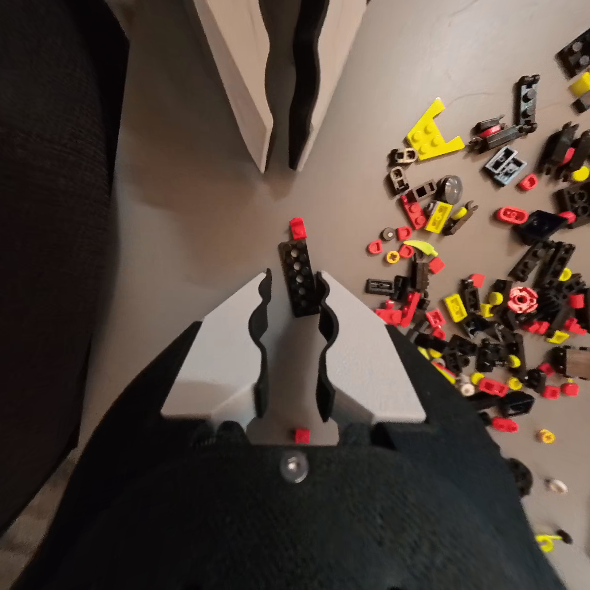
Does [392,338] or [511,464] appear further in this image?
[511,464]

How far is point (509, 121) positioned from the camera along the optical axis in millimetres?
141

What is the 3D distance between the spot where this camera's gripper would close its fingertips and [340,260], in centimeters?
3.0

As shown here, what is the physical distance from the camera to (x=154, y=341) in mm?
165

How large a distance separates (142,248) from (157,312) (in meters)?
0.042

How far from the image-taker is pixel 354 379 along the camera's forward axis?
2.84 inches

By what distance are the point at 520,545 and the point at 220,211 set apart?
16.8 centimetres

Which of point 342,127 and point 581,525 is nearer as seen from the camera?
point 342,127

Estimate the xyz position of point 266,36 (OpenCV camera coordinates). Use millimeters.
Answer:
(-10, -92, 88)

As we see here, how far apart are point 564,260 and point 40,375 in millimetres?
306

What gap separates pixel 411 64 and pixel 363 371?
0.171 metres

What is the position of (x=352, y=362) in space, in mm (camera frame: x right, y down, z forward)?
(18, 21, 77)

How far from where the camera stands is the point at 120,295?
0.161 m

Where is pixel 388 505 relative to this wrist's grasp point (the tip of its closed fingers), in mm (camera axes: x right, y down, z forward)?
(17, 52, -108)

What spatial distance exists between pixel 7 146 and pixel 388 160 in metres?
0.183

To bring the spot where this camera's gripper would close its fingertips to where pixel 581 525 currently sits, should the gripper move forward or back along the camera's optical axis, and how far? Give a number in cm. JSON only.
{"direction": "forward", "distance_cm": 2.1}

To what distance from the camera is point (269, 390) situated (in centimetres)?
16.8

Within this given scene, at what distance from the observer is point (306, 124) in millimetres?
113

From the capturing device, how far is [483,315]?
6.00 inches

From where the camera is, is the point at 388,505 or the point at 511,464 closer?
the point at 388,505

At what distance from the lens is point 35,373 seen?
13.5 centimetres

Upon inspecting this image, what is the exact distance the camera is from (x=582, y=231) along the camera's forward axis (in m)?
0.148

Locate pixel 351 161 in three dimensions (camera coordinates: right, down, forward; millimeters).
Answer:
(34, -79, 147)

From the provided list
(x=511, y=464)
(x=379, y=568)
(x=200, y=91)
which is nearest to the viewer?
(x=379, y=568)

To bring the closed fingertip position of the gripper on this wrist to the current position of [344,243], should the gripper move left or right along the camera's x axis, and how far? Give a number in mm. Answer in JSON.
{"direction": "right", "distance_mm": 31}

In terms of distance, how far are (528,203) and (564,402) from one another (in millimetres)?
131

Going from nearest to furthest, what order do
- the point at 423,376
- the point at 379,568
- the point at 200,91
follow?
the point at 379,568 < the point at 423,376 < the point at 200,91
